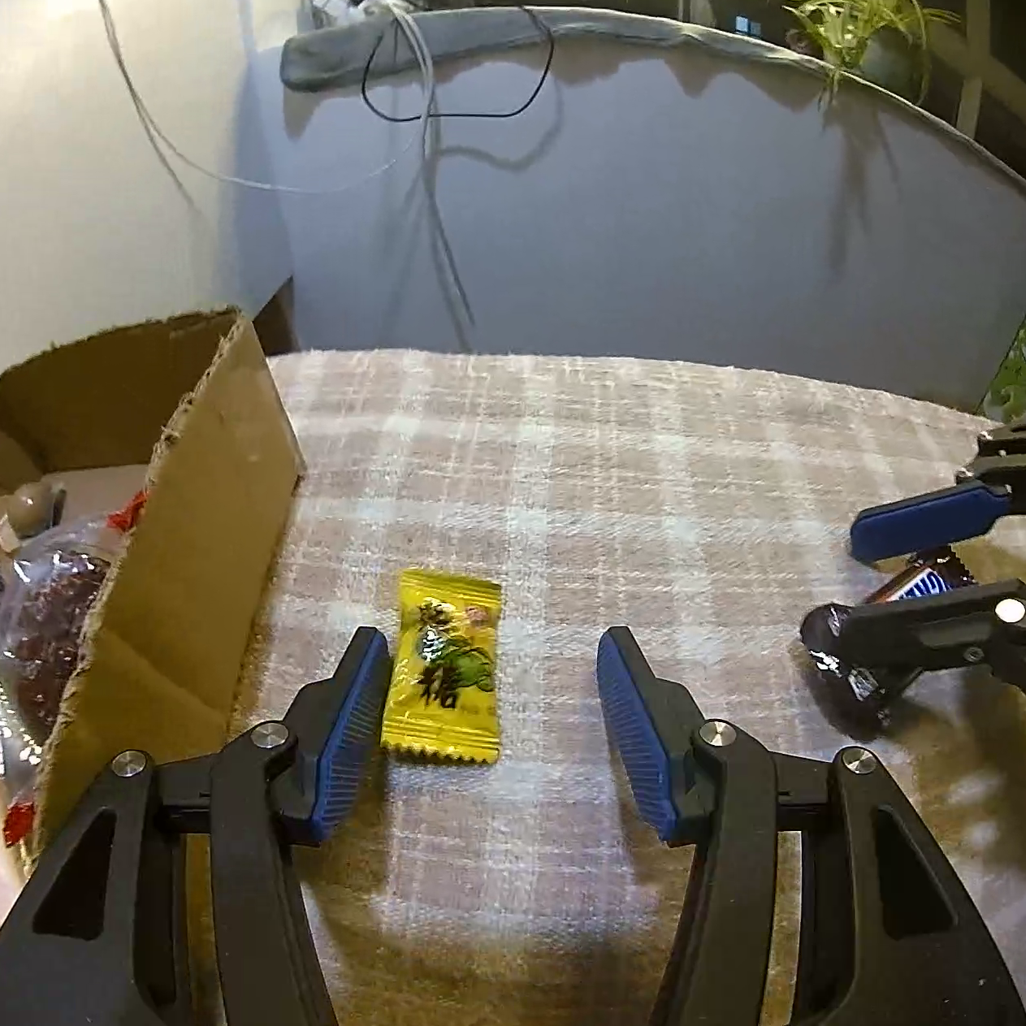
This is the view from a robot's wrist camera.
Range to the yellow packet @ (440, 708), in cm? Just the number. 10.9
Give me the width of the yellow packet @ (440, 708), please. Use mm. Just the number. 24
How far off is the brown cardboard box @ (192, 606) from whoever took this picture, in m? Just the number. 0.093
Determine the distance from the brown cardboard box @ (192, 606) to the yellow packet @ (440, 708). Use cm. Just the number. 6.1
